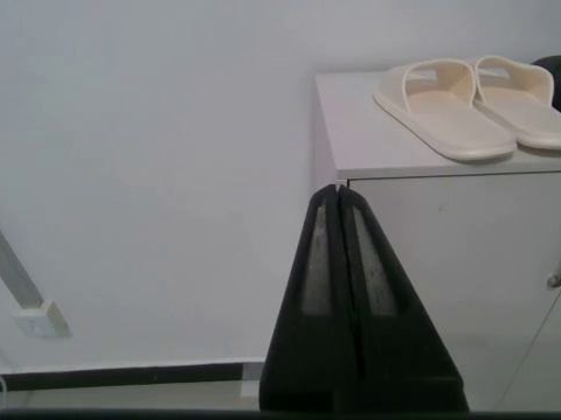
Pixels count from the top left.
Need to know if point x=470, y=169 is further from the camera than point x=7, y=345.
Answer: no
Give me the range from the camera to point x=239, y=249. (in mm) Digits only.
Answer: 576
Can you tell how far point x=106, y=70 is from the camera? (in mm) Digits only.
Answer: 440
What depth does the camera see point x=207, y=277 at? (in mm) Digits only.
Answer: 606
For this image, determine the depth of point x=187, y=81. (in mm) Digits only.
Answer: 447
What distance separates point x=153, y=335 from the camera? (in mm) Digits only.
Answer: 684
